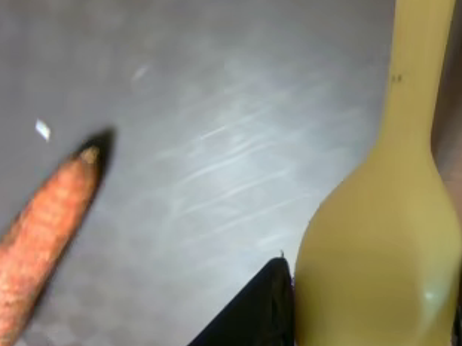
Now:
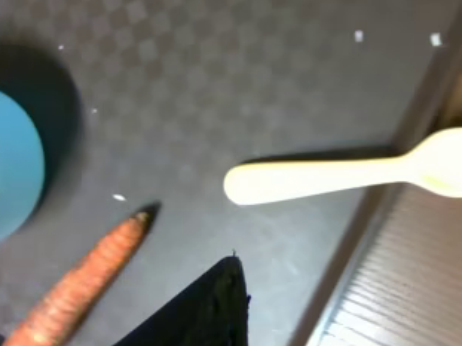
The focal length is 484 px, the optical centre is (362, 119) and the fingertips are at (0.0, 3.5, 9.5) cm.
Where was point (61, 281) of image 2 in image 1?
out of view
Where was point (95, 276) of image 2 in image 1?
[40, 251]
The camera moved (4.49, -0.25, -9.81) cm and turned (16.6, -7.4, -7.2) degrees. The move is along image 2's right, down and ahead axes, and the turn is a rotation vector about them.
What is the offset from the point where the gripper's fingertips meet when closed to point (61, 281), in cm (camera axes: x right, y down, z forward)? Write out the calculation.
Match in image 1: out of view, so can't triangulate
Depth ≈ 28.0 cm
Right of the camera ≈ -17.6 cm
Down from the camera ≈ 9.5 cm
Offset = (right, down, depth) - fingertips = (-17.6, 9.5, 28.0) - (0.0, 3.5, 9.5) = (-17.6, 6.0, 18.5) cm
Is that point where the fingertips would close? no
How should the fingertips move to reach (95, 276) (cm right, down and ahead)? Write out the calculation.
Match in image 1: (40, 251)
Lens distortion: small
With the camera's turn undone = (40, 251) rotated by (-16.6, 7.4, 7.2) degrees = (71, 359)
Parallax in y = 359 - 276 = 83 px
Pixels from centre = 359 - 119 = 240 px
Depth = (focal length * move down - pixels from centre * move ahead) / parallax = (484 * (-0.25) - 240 * (-9.81)) / 83 = (-121 - (-2354.4)) / 83 = 2233.4 / 83 = 26.9 cm
Right of the camera ≈ -15.0 cm
Down from the camera ≈ 8.9 cm
Offset = (right, down, depth) - fingertips = (-15.0, 8.9, 26.9) - (0.0, 3.5, 9.5) = (-15.0, 5.4, 17.4) cm
Is that point where the fingertips would close? no
